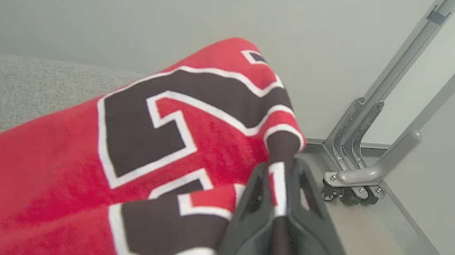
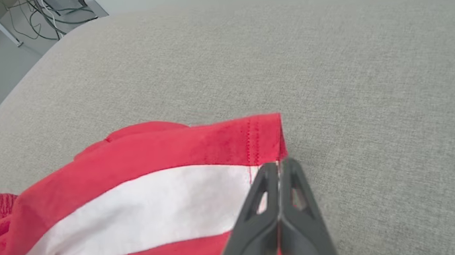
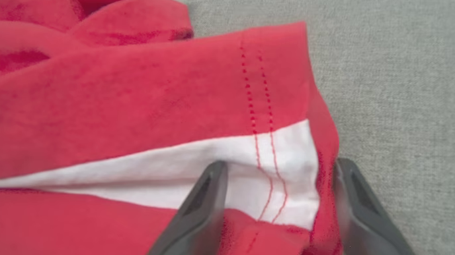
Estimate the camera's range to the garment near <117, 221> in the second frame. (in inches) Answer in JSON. {"answer_in": 6.8}
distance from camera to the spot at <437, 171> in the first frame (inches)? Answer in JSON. {"answer_in": 23.4}
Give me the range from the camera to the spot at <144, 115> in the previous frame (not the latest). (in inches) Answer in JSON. {"answer_in": 13.1}
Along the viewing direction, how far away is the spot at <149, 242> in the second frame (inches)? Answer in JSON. {"answer_in": 6.3}
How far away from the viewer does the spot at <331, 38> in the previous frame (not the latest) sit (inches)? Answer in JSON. {"answer_in": 10.9}
